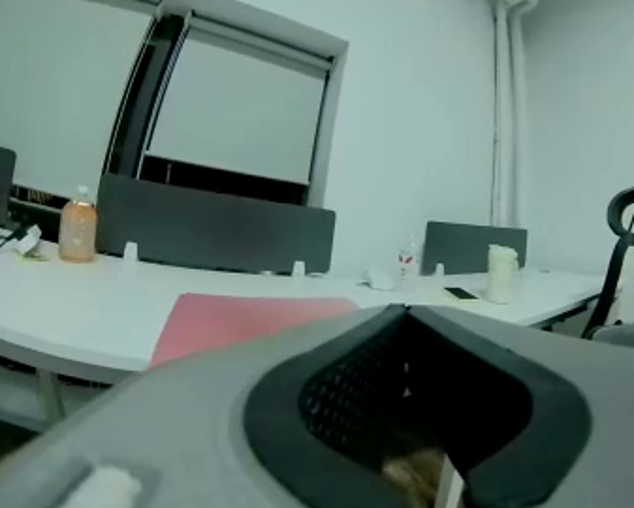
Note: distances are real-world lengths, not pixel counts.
Input: The spot at <597, 12> is how far from the spot at <629, 292>?
Output: The segment joining the spot at <629, 292> and the spot at <597, 12> has a length of 1.756 m.
Input: For this image, is the spot at <288, 19> less than 2 m away from the camera?
Output: Yes
Input: From where this photo was taken, how far away is the spot at <597, 12>?
Output: Along the camera's viewing axis, the spot at <597, 12> is 0.744 m out.
